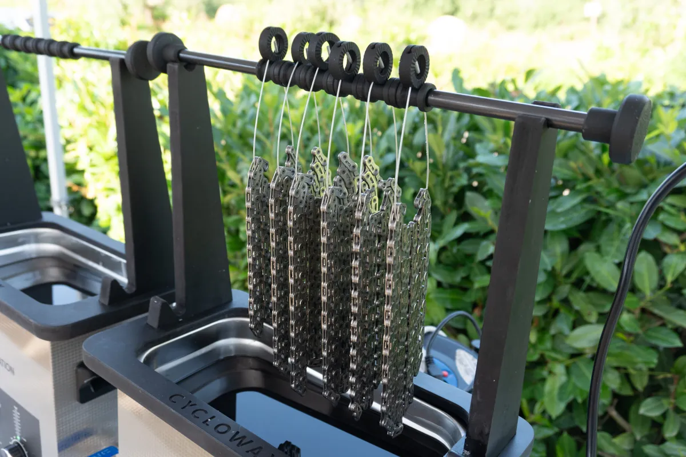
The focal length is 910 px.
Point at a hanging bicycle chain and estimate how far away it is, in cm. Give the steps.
Location: (336, 277)
Edge pixels: (335, 403), (343, 152)
Size in pixels = √((343 - 335)² + (403 - 152)²) = 251 px
True size ≈ 17.8 cm
Depth = focal length · true size / size in pixels = 910 · 17.8 / 251 = 64.5 cm
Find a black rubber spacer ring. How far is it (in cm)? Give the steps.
Location: (410, 67)
Edge pixels: (411, 87), (416, 45)
Size in pixels = √((416 - 411)² + (87 - 45)²) = 42 px
True size ≈ 2.7 cm
Depth = focal length · true size / size in pixels = 910 · 2.7 / 42 = 58.5 cm
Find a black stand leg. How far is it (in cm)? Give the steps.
Location: (192, 205)
Edge pixels: (191, 69), (195, 313)
Size in pixels = √((195 - 191)² + (313 - 69)²) = 244 px
True size ≈ 20.8 cm
Depth = focal length · true size / size in pixels = 910 · 20.8 / 244 = 77.6 cm
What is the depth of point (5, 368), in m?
0.86
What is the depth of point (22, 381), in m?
0.84
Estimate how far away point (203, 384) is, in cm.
76.3
